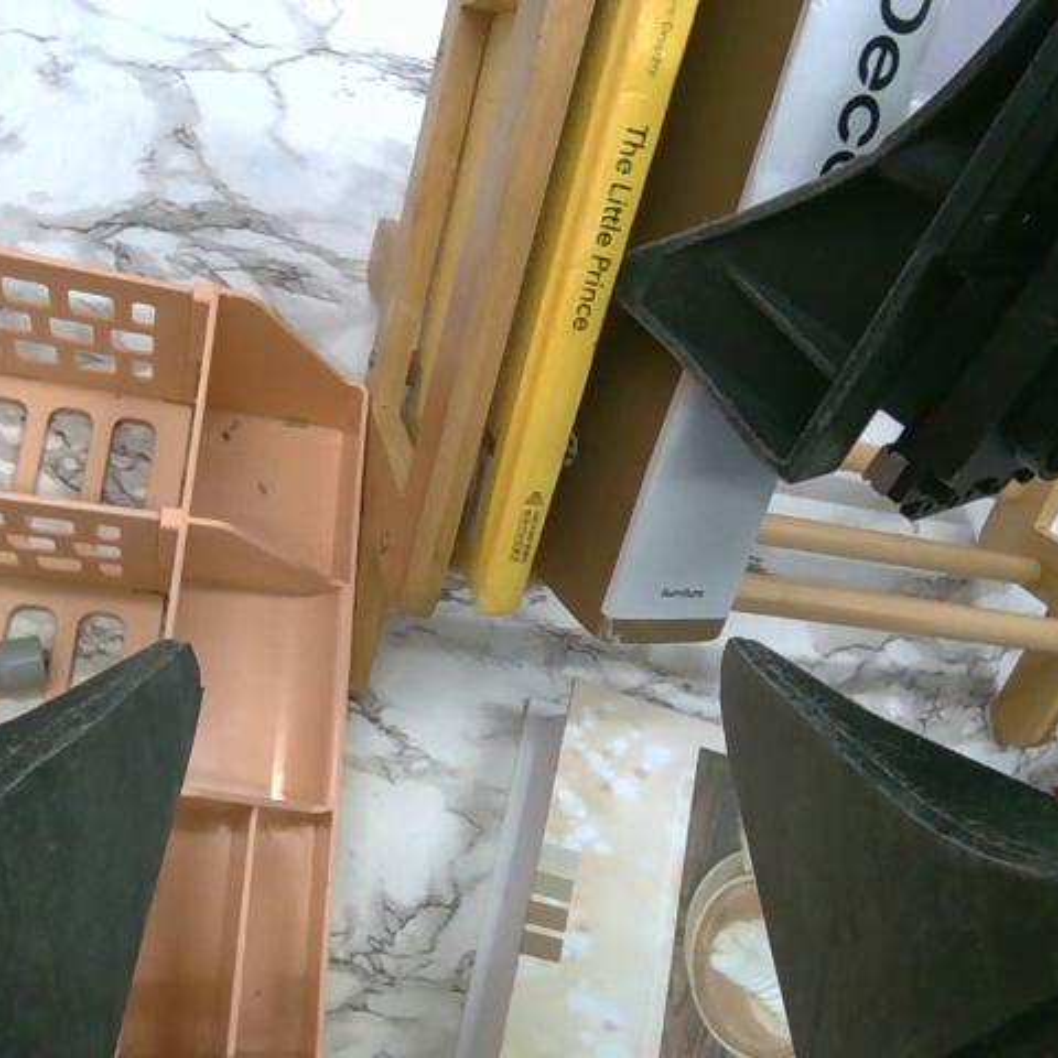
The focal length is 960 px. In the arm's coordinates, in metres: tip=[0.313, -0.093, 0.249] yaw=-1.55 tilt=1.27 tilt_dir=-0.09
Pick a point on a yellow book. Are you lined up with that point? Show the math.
Yellow book: pixel (633, 45)
Where the gripper would land if lowered straight down: (280, 796)
Gap right in the picture ≈ 0.038 m
Gap up in the picture ≈ 0.143 m
Picture right, in the arm's axes = (cos(yaw), sin(yaw)) = (cos(-1.55), sin(-1.55)) = (0.021, -1.000)
Picture up, in the arm's axes = (-sin(yaw), cos(yaw)) = (1.000, 0.021)
Move = gap right × picture right + gap up × picture up = 0.038 × (0.021, -1.000) + 0.143 × (1.000, 0.021) = (0.144, -0.035) m
Goal = tip + move = (0.313, -0.093) + (0.144, -0.035) = (0.457, -0.128) m
Length of the move = √(0.144² + (-0.035)²) = 0.148 m
Lined up (within 0.02 m)? 0.148 ≥ 0.02, so no
